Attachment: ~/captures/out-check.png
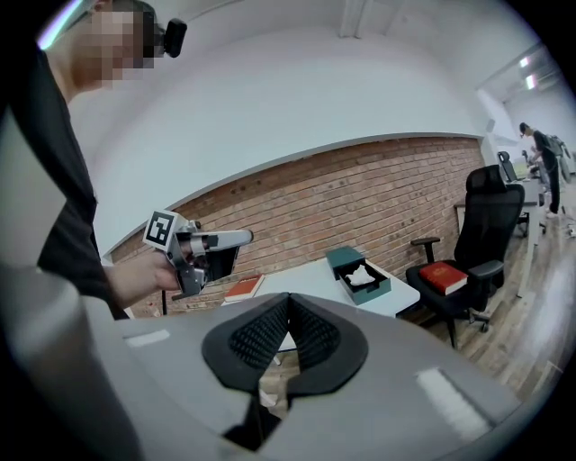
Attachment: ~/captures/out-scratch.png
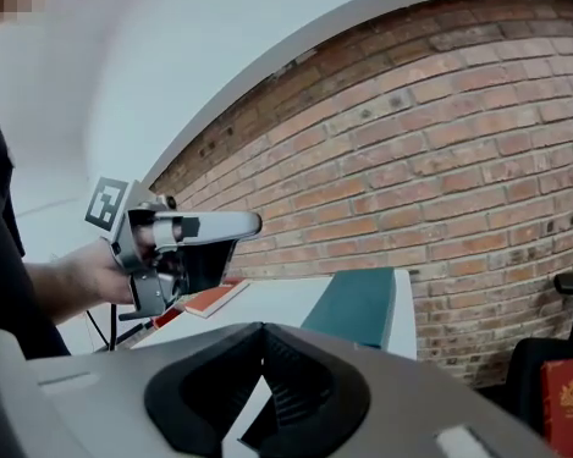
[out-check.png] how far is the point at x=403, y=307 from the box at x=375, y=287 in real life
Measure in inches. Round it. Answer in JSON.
{"result_in": 4}

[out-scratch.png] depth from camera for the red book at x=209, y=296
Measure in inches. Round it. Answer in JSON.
{"result_in": 27}

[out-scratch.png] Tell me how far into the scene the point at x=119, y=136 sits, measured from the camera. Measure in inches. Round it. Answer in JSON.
{"result_in": 33}

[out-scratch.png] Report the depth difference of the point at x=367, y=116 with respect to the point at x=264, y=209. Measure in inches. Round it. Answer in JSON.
{"result_in": -10}

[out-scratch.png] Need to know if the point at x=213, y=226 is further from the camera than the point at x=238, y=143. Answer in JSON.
{"result": false}

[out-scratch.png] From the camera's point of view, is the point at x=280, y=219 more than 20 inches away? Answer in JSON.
{"result": true}

